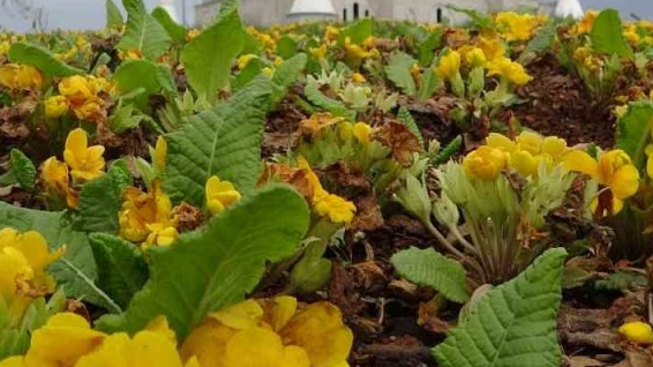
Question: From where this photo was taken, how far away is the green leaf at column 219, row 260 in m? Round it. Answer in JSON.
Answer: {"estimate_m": 0.39}

